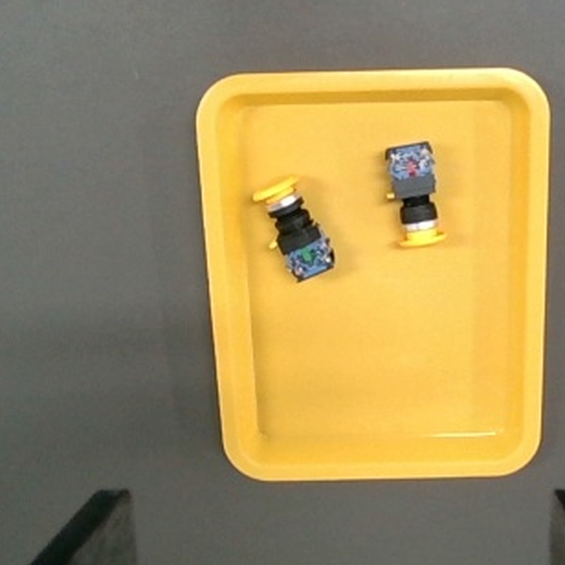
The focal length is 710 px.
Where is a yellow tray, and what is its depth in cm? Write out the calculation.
Position in the image: (393, 364)
Endpoints: (372, 73), (382, 478)
Apparent size = √((382 - 372)² + (478 - 73)²) = 405 px
True size ≈ 33.4 cm
Distance from the camera = focal length × true size / apparent size = 710 × 33.4 / 405 = 58.6 cm
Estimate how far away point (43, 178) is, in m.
0.57
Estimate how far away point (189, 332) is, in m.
0.60
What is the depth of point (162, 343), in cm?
60.6
